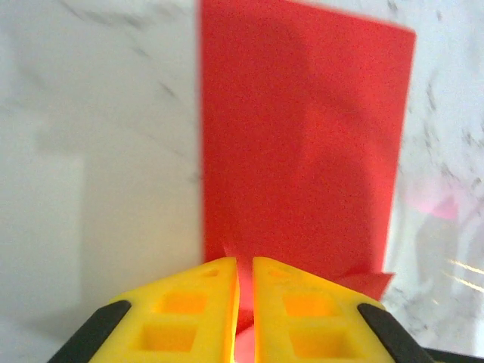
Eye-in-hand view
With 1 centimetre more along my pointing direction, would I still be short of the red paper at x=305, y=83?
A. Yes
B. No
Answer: A.
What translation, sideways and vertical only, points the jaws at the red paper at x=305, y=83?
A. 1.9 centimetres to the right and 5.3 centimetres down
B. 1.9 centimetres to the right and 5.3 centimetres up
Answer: B.
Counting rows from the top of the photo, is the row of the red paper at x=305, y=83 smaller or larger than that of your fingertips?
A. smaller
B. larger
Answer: A.
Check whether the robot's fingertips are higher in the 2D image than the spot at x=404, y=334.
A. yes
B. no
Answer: A.
